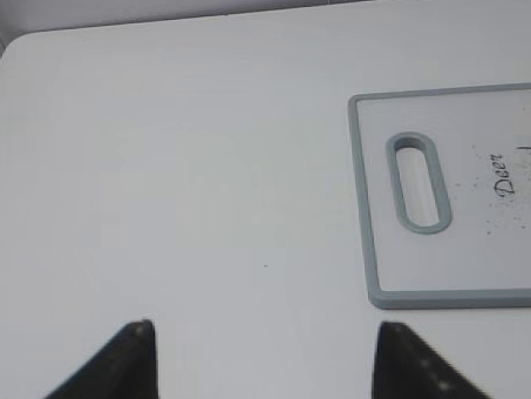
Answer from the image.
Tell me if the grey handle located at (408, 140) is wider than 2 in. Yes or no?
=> No
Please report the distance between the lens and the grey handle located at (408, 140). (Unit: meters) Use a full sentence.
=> Looking through the camera, the grey handle located at (408, 140) is about 0.494 m away.
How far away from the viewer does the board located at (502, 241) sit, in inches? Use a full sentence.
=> The board located at (502, 241) is at a depth of 16.3 in.
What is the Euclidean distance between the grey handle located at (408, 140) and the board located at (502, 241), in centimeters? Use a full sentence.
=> The distance of the grey handle located at (408, 140) from the board located at (502, 241) is about 12.4 cm.
